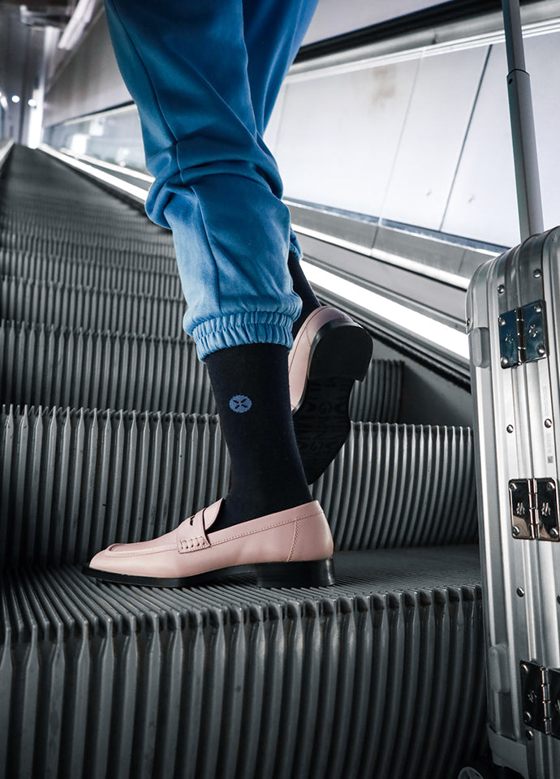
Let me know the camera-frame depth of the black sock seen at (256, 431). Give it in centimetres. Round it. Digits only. 115
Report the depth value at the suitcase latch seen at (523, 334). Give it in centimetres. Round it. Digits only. 101
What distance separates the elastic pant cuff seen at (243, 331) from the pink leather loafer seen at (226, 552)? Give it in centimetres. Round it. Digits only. 25
